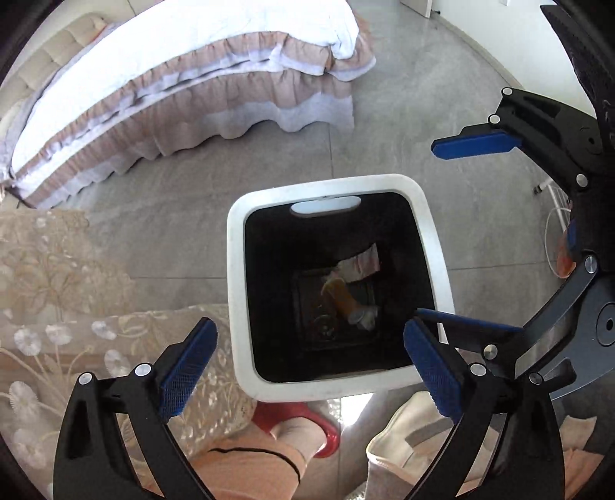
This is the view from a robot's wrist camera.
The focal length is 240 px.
[request] Estimate how far from the lens pixel column 163, row 374 is. Measure in centimeters. A rough figure will do. Don't use digits.
[reply] Seven centimetres
[request] When you look at this photo, can you tell me which of the two, the white bin at column 238, row 269 or pixel column 142, row 176, is positioned farther away from the camera that took it?
[reply] Pixel column 142, row 176
[request] depth check: pixel column 472, row 275 beyond pixel column 451, row 302?
[reply] Yes
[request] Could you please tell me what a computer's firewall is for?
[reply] Blocking unwanted network traffic.
[request] Need depth of pixel column 339, row 427 from the camera. Measure in centimeters. A rough figure will do. Don't use digits.
[reply] Thirty-nine centimetres
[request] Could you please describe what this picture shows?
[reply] A wide-angle view from above shows a bin with a white rim and a dark inside holding a few bits of litter, with black and blue gripper jaws around it in a bedroom with a grey tiled floor.
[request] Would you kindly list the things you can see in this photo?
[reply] A bin with some litter in it, black and blue gripper jaws, a bed with a ruffled skirt, a sheer embroidered curtain, a person's foot in a red shoe, and a grey tiled floor.
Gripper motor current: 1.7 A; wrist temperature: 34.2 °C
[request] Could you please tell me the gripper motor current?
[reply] 1.7 A
